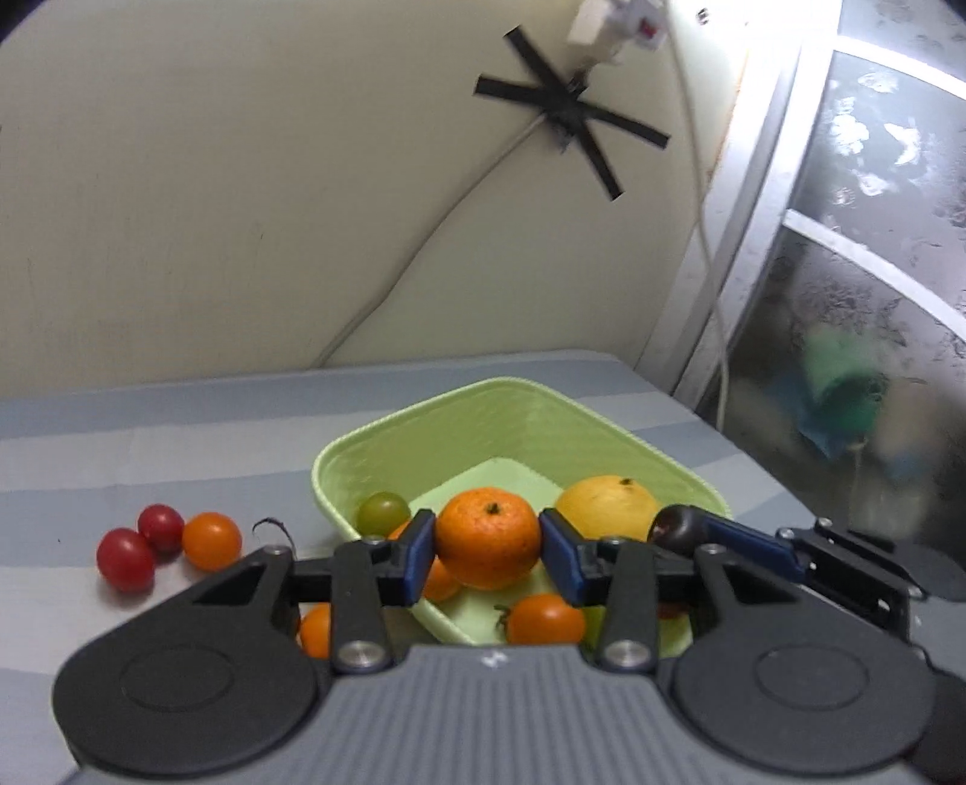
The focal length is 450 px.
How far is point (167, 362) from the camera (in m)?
0.280
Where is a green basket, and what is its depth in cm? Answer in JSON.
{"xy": [387, 441], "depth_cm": 21.9}
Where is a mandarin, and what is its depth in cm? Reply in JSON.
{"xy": [488, 538], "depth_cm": 12.5}
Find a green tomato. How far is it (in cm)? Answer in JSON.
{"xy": [382, 512], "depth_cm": 19.7}
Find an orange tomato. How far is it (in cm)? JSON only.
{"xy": [544, 619], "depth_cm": 16.3}
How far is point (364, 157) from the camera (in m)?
0.276
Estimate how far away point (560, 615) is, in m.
0.165
